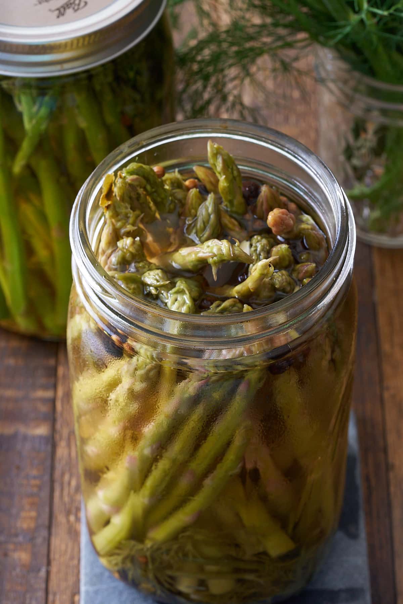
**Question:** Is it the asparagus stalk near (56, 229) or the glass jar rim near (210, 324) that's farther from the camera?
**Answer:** the asparagus stalk

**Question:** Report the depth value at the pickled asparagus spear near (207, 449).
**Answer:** 36.4cm

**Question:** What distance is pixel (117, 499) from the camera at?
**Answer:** 40.0cm

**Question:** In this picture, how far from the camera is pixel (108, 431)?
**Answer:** 38.4cm

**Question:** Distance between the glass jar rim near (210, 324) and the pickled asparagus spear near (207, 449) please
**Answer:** 5.1cm

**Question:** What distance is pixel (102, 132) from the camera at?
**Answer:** 45.4cm

